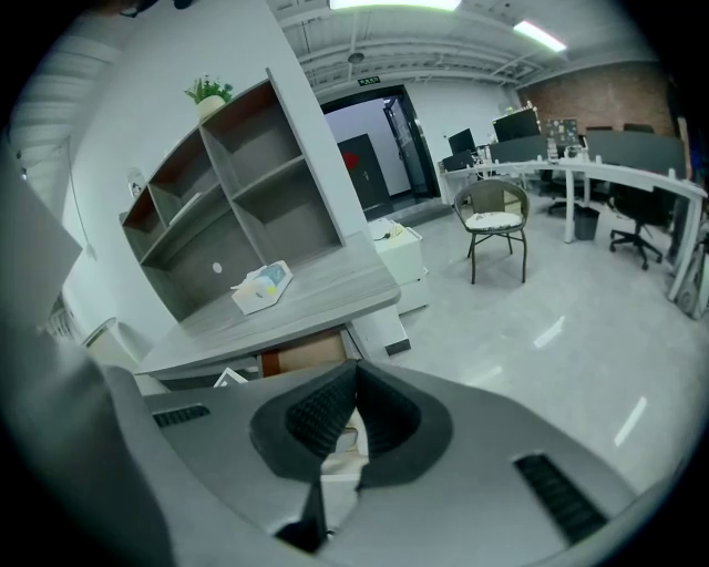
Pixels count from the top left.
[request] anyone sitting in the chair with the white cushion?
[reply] No, that chair is empty.
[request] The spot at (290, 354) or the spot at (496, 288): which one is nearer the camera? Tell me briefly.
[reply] The spot at (290, 354).
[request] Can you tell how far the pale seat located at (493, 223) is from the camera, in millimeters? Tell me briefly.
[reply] Roughly 888 mm from the viewpoint.
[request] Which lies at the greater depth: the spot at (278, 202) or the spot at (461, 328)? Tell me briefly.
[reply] It would be the spot at (461, 328).
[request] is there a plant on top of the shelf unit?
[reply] Yes, there is
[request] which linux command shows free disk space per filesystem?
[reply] df, e.g. df -h
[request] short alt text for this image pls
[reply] Fisheye gripper view of an office
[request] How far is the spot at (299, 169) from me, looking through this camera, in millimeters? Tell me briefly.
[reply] Estimated at 424 mm.
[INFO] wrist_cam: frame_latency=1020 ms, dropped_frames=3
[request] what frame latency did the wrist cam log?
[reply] The wrist cam logged a frame latency of 1020 ms.
